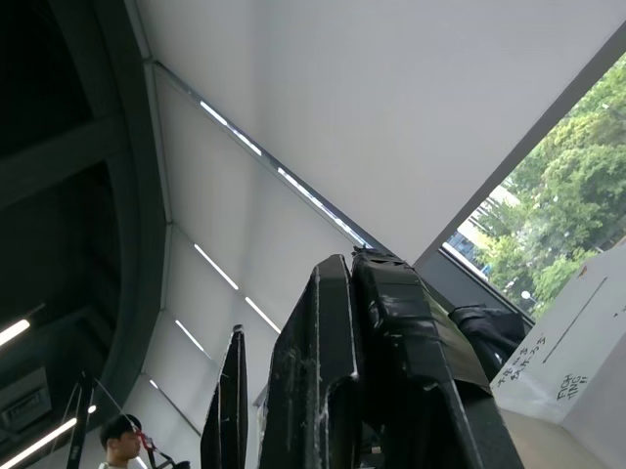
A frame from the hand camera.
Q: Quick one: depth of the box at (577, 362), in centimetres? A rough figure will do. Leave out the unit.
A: 24
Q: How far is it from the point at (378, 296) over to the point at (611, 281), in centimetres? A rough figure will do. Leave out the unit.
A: 30
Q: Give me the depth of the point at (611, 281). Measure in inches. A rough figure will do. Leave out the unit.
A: 11
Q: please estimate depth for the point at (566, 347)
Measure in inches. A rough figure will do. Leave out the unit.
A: 11
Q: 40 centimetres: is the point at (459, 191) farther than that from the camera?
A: yes
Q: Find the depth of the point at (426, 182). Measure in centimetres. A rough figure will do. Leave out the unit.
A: 86
